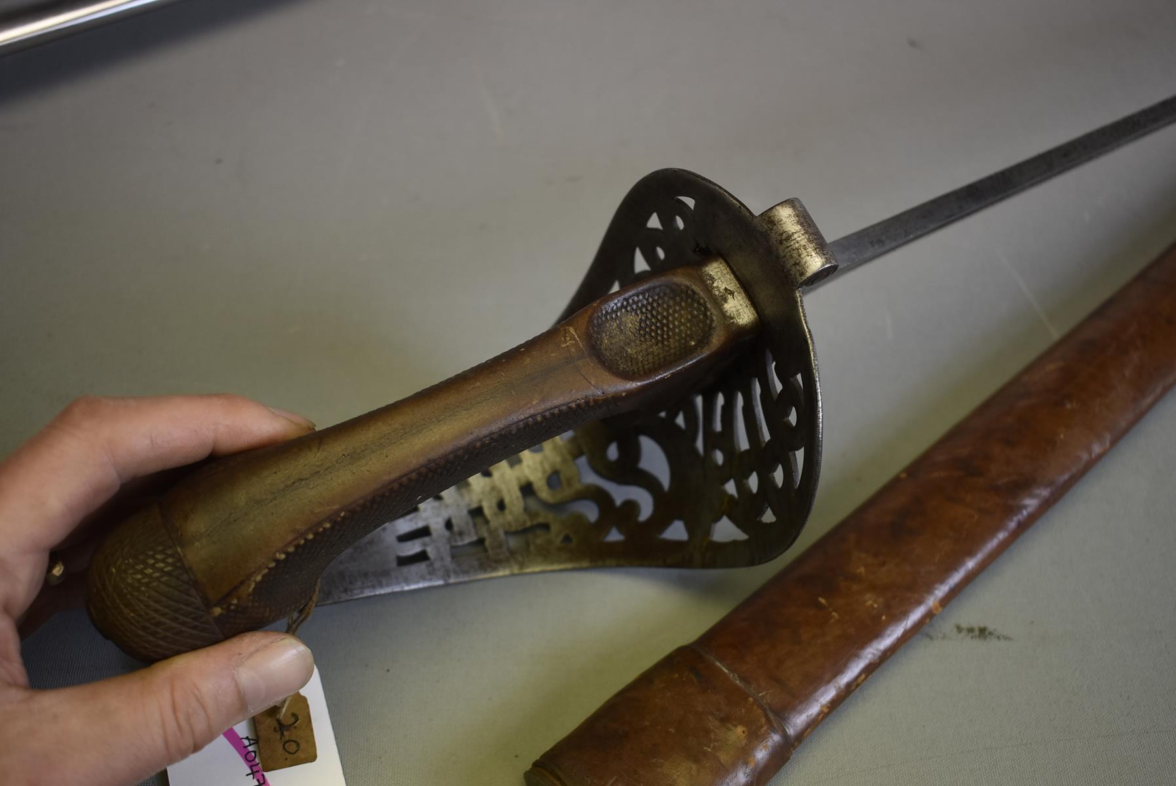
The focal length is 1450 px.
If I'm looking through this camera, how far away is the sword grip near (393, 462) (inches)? 10.8 inches or so.
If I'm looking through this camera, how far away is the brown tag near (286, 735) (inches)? 12.0 inches or so.
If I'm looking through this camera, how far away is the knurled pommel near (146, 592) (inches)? 10.3 inches or so.
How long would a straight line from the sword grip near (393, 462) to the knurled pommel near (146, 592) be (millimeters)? I'd say 50 millimeters.
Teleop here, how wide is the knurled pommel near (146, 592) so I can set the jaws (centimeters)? Around 2.5 centimeters, I'd say.
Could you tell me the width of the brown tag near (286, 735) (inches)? About 0.6 inches, judging by the image.
